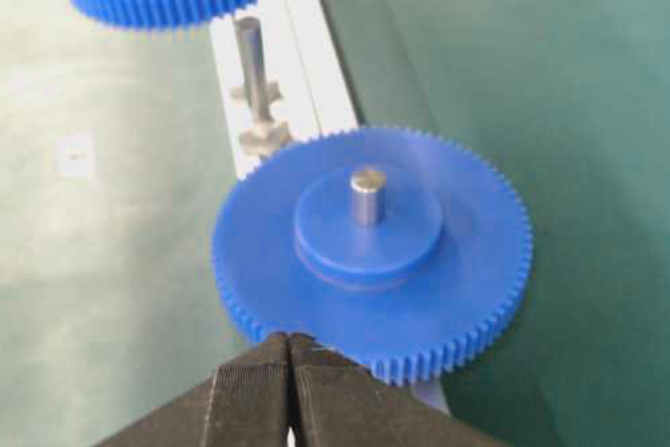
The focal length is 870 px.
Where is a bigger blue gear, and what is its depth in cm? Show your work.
Pixel: (373, 253)
Opposite edges: (225, 203), (522, 291)
Size in the image = √((522 − 225)² + (291 − 203)²) = 310 px
Physical size ≈ 11.8 cm
Distance = focal length × physical size / size in the image = 870 × 11.8 / 310 = 33.1 cm
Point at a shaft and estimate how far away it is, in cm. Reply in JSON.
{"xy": [249, 60], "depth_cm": 37.6}
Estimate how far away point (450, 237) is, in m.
0.318
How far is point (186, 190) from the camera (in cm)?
41.5
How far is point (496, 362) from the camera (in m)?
0.342
